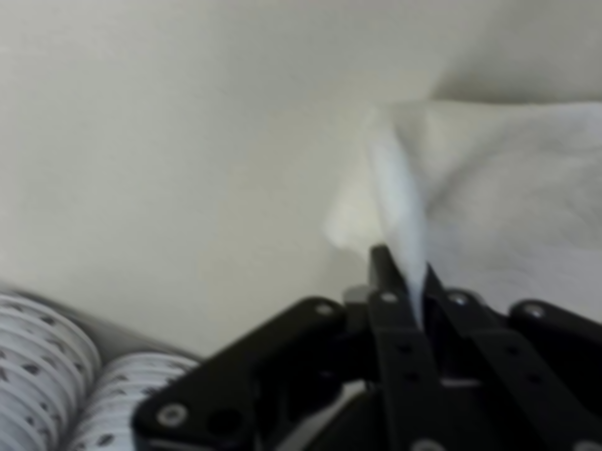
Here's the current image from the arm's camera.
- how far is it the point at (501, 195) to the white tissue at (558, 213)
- 25 millimetres
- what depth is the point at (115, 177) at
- 219 millimetres
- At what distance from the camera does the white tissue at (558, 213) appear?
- 170 millimetres
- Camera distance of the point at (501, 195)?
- 167 millimetres
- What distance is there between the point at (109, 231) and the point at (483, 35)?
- 195 millimetres
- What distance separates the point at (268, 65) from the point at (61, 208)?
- 127 millimetres
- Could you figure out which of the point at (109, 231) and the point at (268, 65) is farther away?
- the point at (109, 231)
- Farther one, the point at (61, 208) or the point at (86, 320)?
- the point at (86, 320)
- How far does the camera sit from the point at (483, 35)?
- 174 millimetres
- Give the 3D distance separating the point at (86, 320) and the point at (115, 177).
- 105 millimetres
